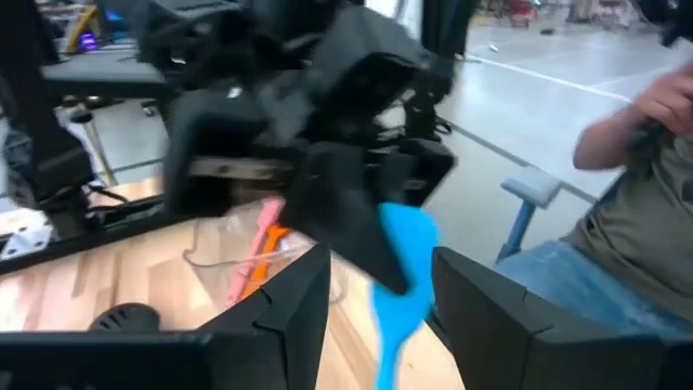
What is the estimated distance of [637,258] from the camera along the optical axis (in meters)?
0.555

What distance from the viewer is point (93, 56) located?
0.893 meters

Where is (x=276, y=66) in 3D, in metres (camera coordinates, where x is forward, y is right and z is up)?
(0.240, -0.050, 0.090)

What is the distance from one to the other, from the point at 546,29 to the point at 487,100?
3.167 metres

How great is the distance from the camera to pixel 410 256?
0.550ft

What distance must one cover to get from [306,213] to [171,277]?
0.346m

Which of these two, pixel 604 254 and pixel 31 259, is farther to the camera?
pixel 604 254

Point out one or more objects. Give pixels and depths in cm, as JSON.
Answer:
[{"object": "person", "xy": [639, 163], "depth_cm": 62.7}, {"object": "spatula", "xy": [403, 244], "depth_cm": 17.1}]

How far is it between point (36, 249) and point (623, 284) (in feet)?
2.869

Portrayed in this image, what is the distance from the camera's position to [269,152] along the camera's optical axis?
0.174 metres

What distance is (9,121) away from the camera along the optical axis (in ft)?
1.276

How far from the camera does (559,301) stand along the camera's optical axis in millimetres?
575

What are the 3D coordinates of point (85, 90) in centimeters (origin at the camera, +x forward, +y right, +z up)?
(77.9, -59.4, 24.2)

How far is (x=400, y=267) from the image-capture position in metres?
0.167

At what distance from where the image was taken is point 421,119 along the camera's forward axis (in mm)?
674

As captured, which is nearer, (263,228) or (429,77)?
(263,228)

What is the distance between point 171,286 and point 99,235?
0.532ft

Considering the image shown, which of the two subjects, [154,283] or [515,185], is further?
[515,185]
